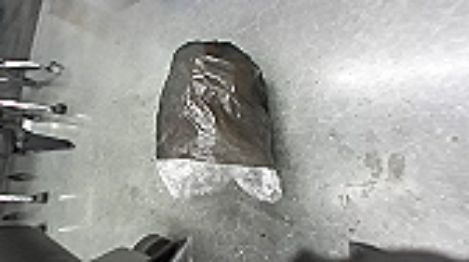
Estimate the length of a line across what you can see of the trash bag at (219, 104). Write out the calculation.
Real size: about 31.4 cm
Edges: (219, 43), (219, 188)
Size in pixels = 188 - 43 = 145 px
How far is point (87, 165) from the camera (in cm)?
119.9
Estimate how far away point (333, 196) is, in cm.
52.6
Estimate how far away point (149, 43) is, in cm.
105.0
